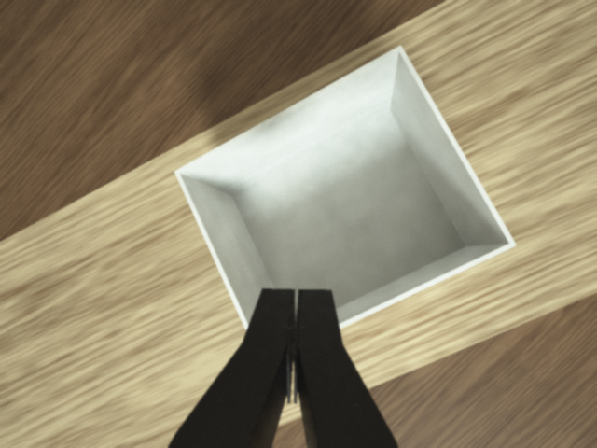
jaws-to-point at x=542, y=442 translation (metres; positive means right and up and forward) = +0.153, -0.149, +0.076
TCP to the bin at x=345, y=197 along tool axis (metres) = 0.160
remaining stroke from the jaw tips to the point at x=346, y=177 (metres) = 0.166
